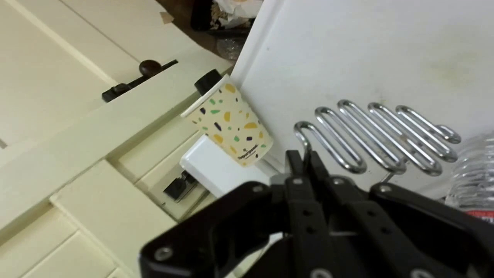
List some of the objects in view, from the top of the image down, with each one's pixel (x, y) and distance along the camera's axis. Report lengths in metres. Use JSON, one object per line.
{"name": "black plastic tray", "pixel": [201, 17], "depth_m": 0.592}
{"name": "terrazzo patterned paper cup", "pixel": [222, 114], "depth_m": 0.357}
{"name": "cream wooden cabinet", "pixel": [83, 177], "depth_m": 0.464}
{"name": "clear plastic bottle", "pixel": [471, 191], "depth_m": 0.200}

